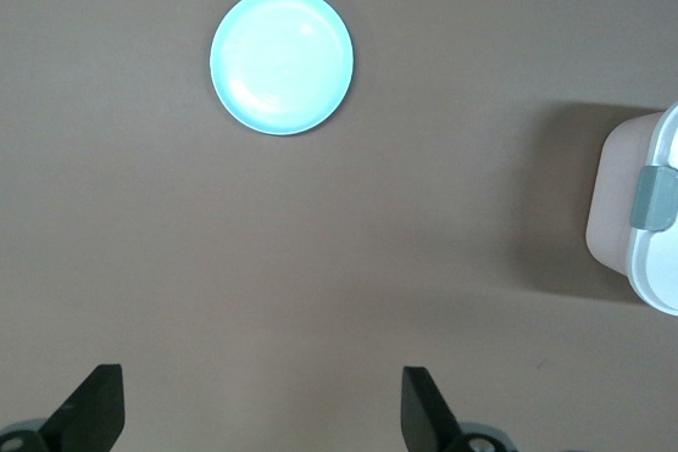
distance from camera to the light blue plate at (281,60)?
Approximately 61.8 centimetres.
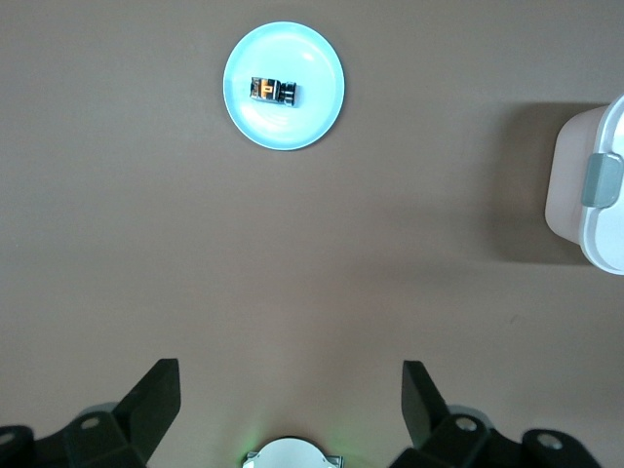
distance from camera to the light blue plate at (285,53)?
Approximately 57.1 centimetres.
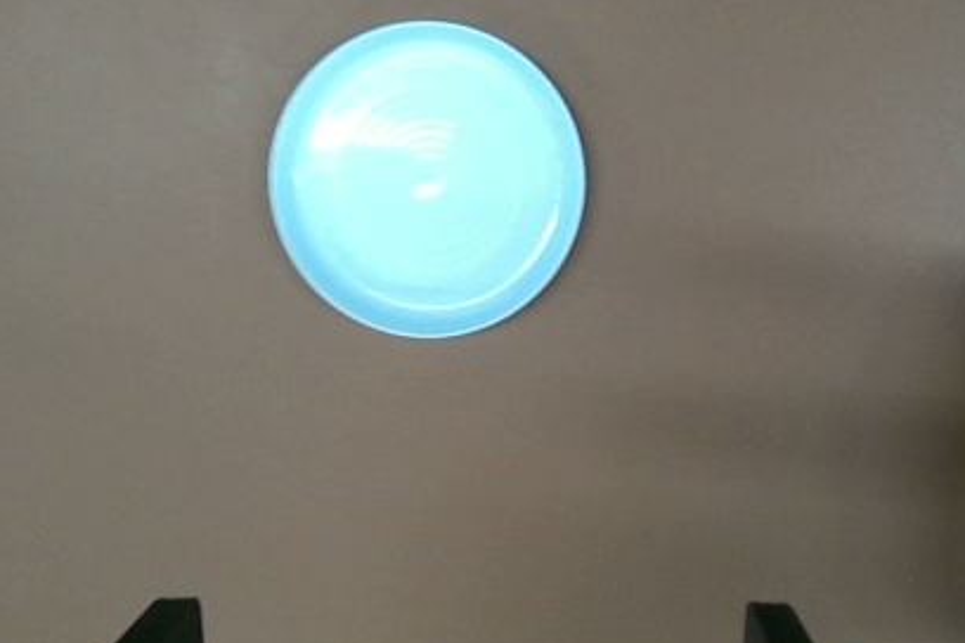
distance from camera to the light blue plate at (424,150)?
Approximately 54.7 centimetres.
